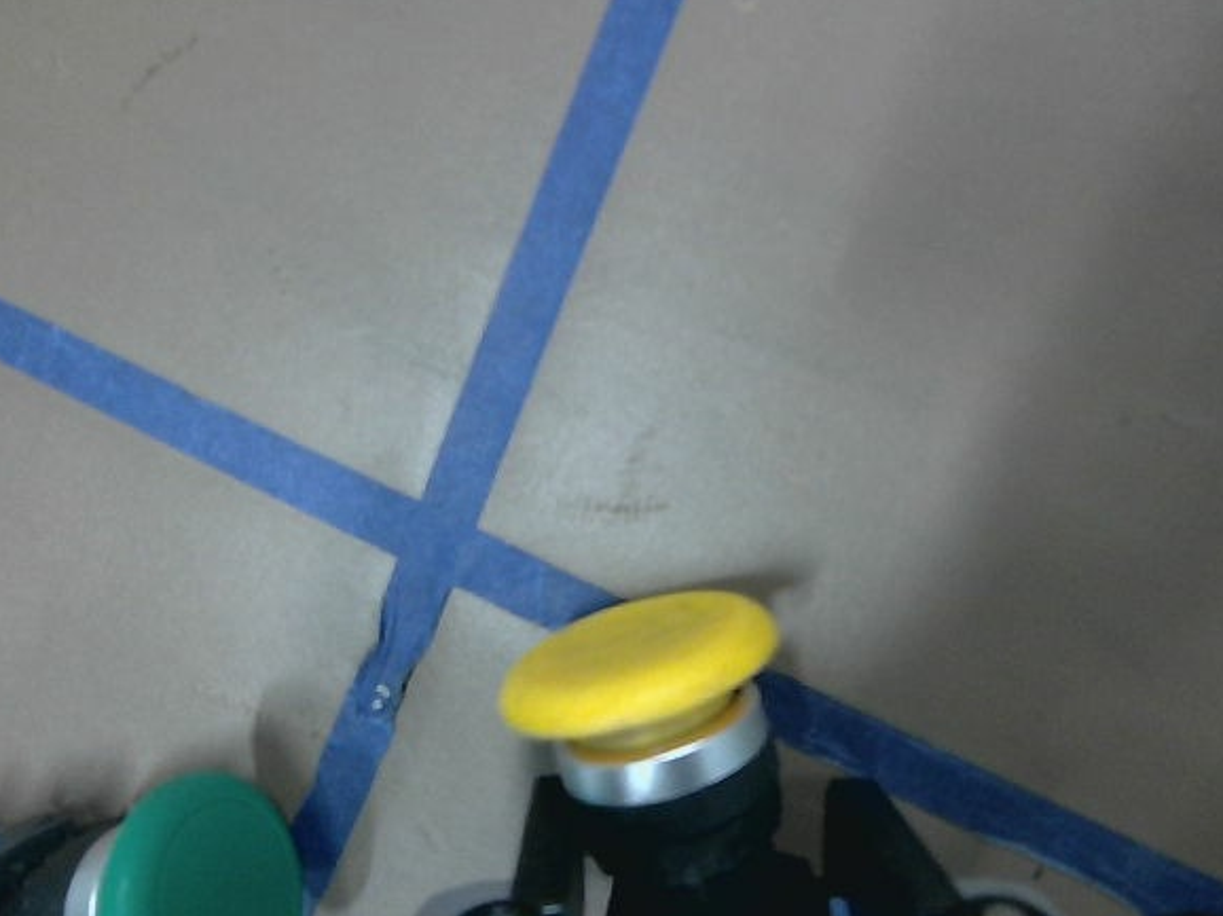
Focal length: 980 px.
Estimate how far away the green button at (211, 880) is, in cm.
15.8
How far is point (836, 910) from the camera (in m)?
0.14
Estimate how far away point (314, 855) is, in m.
0.17
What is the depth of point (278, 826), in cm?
16.3
